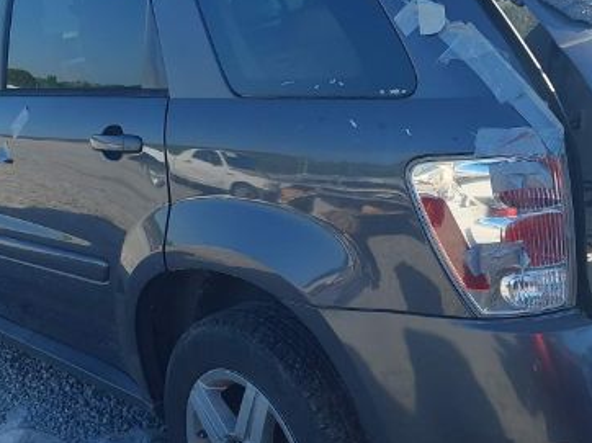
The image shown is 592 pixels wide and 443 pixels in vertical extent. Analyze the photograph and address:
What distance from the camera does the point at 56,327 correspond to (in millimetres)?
3506

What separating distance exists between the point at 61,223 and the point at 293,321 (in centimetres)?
100

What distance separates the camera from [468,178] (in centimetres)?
211

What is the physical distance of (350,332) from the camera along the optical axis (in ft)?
7.65

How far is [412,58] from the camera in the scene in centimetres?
222

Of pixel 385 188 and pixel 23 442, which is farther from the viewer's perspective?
pixel 23 442

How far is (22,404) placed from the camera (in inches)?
162

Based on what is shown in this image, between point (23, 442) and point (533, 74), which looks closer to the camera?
point (533, 74)

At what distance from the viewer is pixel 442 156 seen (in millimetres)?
2126

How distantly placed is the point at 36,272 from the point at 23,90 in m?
0.60

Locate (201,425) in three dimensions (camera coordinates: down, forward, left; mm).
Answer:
(558, 2891, 257)

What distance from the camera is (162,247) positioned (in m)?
2.80

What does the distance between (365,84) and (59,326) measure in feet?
5.34

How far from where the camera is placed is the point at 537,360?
2.09 metres

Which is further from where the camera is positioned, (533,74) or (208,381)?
(208,381)

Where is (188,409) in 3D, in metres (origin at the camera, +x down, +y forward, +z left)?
(0.52, 2.90, 0.29)

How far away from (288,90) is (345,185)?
0.35 meters

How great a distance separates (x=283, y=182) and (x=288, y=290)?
25cm

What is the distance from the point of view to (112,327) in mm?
3188

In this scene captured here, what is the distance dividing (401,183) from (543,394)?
51 centimetres

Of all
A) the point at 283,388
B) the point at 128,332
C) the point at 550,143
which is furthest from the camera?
the point at 128,332

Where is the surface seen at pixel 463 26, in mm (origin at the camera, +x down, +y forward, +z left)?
(-412, 2170, -356)

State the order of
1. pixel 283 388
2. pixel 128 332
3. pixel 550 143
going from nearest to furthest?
pixel 550 143, pixel 283 388, pixel 128 332
